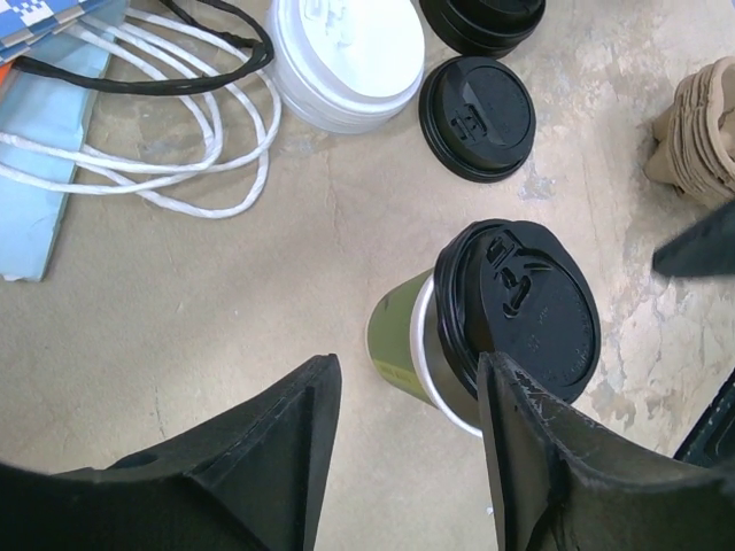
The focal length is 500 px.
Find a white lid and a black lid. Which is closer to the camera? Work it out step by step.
White lid: pixel (363, 33), depth ≈ 27.1 cm
Black lid: pixel (478, 123), depth ≈ 33.7 cm
Compare the depths: 27.1 < 33.7
Closer: white lid
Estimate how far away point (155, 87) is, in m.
0.229
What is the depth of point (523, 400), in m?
0.102
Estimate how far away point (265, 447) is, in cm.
8.2
